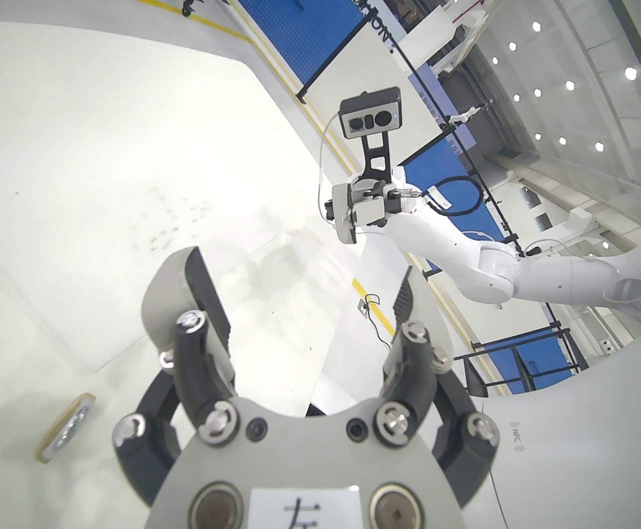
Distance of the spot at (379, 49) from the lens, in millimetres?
The spot at (379, 49) sits about 2372 millimetres away.
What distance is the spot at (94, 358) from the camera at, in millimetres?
The depth is 181 millimetres.
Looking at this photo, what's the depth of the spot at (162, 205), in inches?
That's 10.8 inches.
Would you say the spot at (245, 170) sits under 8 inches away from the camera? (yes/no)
no
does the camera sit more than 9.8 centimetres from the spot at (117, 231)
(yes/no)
yes
